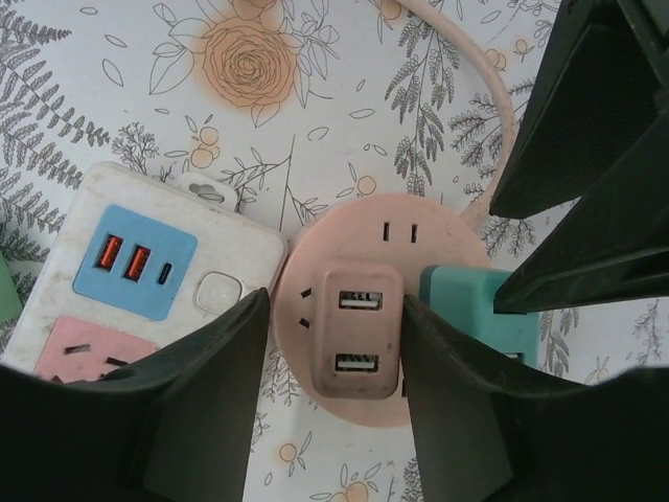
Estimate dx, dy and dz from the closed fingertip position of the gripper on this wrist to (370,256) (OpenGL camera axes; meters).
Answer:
(0.016, 0.016, -0.020)

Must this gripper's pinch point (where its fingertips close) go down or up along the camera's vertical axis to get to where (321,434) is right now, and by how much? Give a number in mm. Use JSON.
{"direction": "down", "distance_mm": 70}

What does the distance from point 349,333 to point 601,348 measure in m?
0.194

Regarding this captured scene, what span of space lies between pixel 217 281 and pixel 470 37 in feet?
0.591

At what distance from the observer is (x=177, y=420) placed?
0.064 m

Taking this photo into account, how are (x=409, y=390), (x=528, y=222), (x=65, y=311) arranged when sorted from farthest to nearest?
(x=528, y=222), (x=65, y=311), (x=409, y=390)

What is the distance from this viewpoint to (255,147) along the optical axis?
0.618 ft

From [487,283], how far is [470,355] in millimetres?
52

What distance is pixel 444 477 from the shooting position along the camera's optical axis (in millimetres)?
84

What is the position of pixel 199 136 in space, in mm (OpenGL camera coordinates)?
(-61, 50, -182)

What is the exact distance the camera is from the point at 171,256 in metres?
0.151

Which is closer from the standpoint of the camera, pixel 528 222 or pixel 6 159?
pixel 6 159

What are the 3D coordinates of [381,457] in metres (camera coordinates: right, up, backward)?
(0.022, -0.104, -0.204)

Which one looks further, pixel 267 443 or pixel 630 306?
pixel 630 306

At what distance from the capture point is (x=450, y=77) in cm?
21.2

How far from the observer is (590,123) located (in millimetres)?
119

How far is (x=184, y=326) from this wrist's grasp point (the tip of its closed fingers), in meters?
0.056

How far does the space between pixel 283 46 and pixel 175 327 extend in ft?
0.442

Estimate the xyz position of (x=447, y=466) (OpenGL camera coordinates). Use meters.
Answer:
(0.022, -0.043, -0.080)

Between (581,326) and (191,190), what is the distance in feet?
0.728

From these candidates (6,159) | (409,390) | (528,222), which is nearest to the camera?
(409,390)

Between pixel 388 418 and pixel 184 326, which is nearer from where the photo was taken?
pixel 184 326

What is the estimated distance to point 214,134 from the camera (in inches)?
7.24

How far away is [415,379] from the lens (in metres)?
0.110

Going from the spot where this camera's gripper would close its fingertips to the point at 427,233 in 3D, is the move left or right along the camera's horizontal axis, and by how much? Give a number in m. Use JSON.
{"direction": "right", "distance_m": 0.041}

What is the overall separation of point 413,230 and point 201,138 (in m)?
0.102

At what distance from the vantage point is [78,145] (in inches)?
6.71
